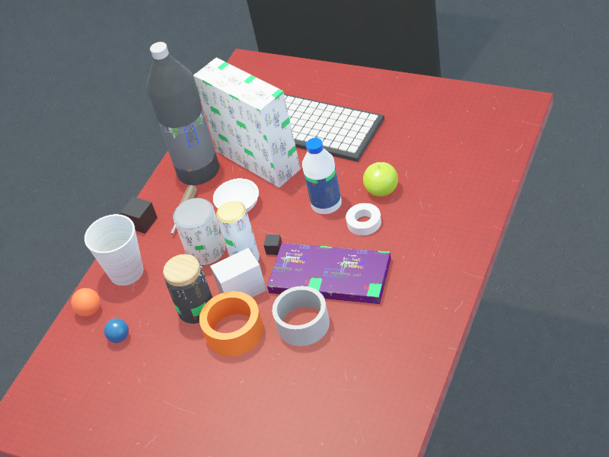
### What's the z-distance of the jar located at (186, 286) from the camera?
Estimated at 176 cm.

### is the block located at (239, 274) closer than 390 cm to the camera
Yep.

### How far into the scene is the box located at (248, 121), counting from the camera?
Maybe 194 cm.

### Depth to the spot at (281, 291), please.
Estimated at 184 cm.

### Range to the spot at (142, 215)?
The depth is 198 cm.

